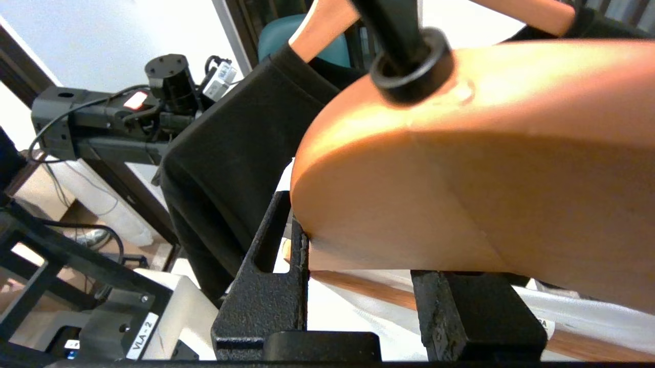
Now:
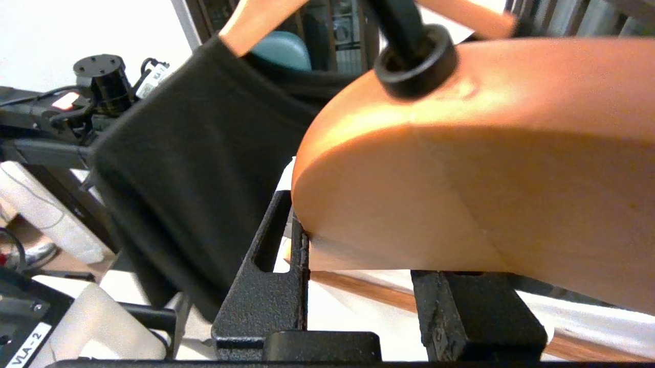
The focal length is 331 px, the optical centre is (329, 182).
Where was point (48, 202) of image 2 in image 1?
[103, 190]
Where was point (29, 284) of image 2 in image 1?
[136, 278]
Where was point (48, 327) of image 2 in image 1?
[156, 316]
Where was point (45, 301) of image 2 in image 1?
[151, 294]
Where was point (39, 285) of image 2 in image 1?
[143, 279]
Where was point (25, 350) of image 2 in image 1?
[141, 337]
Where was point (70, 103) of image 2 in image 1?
[140, 103]
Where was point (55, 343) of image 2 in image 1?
[161, 330]
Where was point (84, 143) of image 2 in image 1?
[151, 140]
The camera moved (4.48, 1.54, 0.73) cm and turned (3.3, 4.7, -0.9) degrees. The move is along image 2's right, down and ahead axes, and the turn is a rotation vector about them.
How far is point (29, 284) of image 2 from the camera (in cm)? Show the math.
Same point in image 1: (136, 278)
Lens distortion: small
With the camera's turn undone = (136, 278) rotated by (-3.3, -4.7, 0.9) degrees = (92, 301)
Disparity in x = 92 - 29 = 63 px
Pixels from centre = 92 - 329 = -237 px
Depth = (focal length * move right - pixels from centre * move ahead) / disparity = (331 * 4.48 - (-237) * 0.73) / 63 = (1482.88 - (-173.01)) / 63 = 1655.89 / 63 = 26.3 cm
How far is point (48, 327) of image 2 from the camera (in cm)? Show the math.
Same point in image 1: (156, 316)
Lens distortion: small
With the camera's turn undone = (156, 316) rotated by (-3.3, -4.7, 0.9) degrees = (112, 343)
Disparity in x = 112 - 48 = 64 px
Pixels from centre = 112 - 329 = -217 px
Depth = (focal length * move right - pixels from centre * move ahead) / disparity = (331 * 4.48 - (-217) * 0.73) / 64 = (1482.88 - (-158.41)) / 64 = 1641.29 / 64 = 25.6 cm
